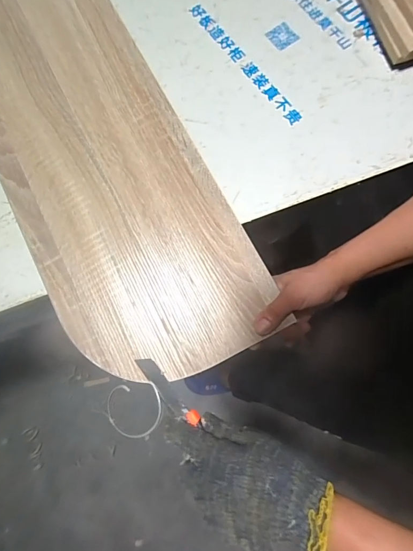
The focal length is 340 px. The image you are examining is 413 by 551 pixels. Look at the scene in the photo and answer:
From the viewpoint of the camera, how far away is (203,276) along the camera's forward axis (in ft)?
1.291

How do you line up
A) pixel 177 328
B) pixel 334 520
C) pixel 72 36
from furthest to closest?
1. pixel 72 36
2. pixel 177 328
3. pixel 334 520

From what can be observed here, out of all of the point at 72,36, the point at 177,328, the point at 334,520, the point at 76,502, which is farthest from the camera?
the point at 76,502

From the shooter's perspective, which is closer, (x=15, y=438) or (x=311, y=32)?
(x=311, y=32)

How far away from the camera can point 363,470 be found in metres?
1.114

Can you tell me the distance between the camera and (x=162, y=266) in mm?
395

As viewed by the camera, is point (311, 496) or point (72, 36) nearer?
point (311, 496)

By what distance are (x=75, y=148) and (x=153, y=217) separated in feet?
0.448

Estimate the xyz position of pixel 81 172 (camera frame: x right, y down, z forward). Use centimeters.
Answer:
(-15.6, -13.0, 41.2)

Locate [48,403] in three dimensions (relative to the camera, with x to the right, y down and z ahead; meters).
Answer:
(-0.561, 0.451, 1.191)

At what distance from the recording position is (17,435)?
114.9cm

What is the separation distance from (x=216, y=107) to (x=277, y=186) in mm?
134

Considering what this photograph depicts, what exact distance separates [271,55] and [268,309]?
1.130 ft

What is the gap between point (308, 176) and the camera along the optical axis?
43.0 centimetres

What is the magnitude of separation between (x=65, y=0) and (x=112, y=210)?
317 millimetres

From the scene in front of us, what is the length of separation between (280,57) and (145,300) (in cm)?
37.1

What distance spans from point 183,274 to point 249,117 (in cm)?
22.6

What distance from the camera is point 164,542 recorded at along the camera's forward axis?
42.75 inches

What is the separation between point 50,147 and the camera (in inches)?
16.40

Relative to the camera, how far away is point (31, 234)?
39.8 centimetres

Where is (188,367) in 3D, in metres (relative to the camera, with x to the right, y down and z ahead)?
(-0.020, 0.100, 0.376)

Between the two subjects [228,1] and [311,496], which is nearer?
[311,496]

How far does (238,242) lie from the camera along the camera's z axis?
0.402 metres
